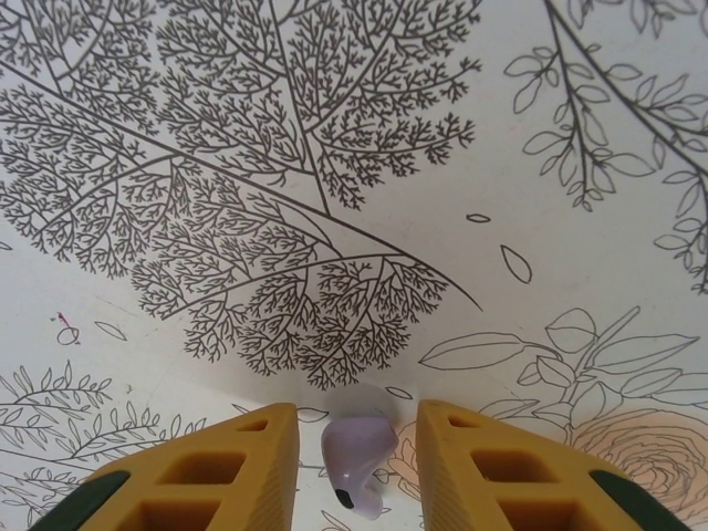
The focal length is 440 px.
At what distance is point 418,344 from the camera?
3.48 inches

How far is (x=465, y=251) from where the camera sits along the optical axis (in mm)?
79

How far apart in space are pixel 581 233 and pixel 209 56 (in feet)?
0.226

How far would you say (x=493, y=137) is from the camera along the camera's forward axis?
0.229ft

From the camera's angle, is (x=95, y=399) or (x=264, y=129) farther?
(x=95, y=399)

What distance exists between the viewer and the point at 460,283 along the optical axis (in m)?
0.081

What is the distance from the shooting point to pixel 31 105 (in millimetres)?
79

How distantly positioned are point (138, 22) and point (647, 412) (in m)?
0.118

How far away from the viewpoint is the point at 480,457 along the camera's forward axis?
7.2 centimetres

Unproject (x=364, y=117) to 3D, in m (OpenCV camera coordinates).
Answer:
(0.002, -0.024, 0.071)

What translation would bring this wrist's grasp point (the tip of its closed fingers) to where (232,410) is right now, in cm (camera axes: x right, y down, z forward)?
(-3.0, 0.1, 1.1)

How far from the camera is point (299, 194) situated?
7.9cm

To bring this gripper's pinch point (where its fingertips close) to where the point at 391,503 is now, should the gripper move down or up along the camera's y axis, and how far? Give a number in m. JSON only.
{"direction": "down", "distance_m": 0.027}

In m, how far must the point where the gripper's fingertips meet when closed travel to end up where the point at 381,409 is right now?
0.007

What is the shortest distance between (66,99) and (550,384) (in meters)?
0.107

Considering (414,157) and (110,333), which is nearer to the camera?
(414,157)

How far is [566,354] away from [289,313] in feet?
0.182

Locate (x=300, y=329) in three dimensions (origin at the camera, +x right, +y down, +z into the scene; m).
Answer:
(-0.011, 0.013, 0.091)

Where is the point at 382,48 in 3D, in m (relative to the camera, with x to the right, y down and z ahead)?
(0.004, -0.033, 0.067)

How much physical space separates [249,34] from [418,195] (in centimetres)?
3.8

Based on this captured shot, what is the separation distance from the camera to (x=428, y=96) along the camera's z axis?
6.9cm

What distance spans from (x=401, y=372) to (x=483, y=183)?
0.140 feet

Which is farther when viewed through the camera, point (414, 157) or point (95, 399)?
point (95, 399)

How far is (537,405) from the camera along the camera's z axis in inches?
3.56

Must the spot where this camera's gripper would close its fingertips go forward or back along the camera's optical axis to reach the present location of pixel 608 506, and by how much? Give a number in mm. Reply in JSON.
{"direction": "back", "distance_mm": 38}
